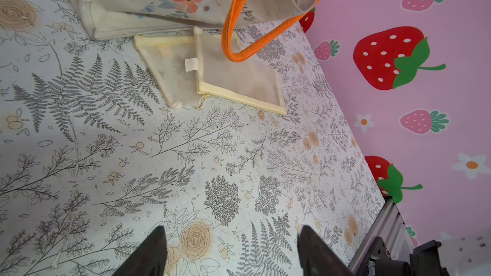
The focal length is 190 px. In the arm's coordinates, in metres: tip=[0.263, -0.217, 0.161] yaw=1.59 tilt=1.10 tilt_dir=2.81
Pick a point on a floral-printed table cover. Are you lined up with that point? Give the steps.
Floral-printed table cover: at (95, 165)
Spot straight below the gripper: (158, 237)
Error right in the picture ≈ -0.078 m
Error up in the picture ≈ 0.063 m
Picture right, in the arm's axes = (cos(yaw), sin(yaw)) = (cos(1.59), sin(1.59)) = (-0.019, 1.000)
Picture up, in the arm's axes = (-sin(yaw), cos(yaw)) = (-1.000, -0.019)
Move = error right * picture right + error up * picture up = -0.078 * (-0.019, 1.000) + 0.063 * (-1.000, -0.019) = (-0.062, -0.079) m
New position = tip + move = (0.263, -0.217) + (-0.062, -0.079) = (0.201, -0.296) m
Distance to move = sqrt((-0.062)^2 + (-0.079)^2) = 0.100 m
Lined up (within 0.02 m)? 0.100 >= 0.02, so no
